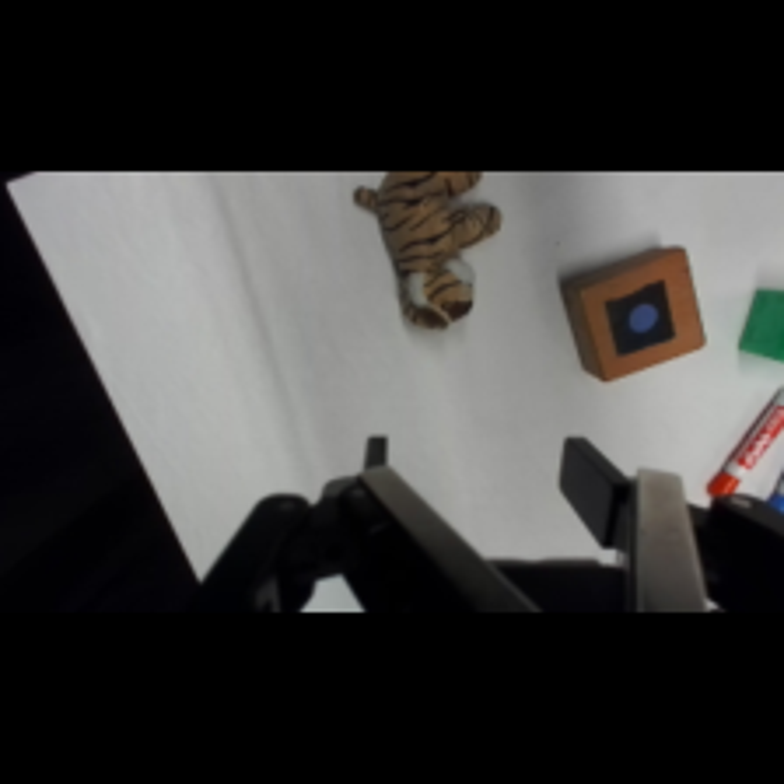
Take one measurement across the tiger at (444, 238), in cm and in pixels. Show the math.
Real span ≈ 9.7 cm
Edge pixels: (392, 261), (498, 215)
Span in the image = √((498 - 392)² + (261 - 215)²) = 116 px
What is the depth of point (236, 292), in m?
0.389
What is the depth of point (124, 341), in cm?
40.6
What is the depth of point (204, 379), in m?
0.415
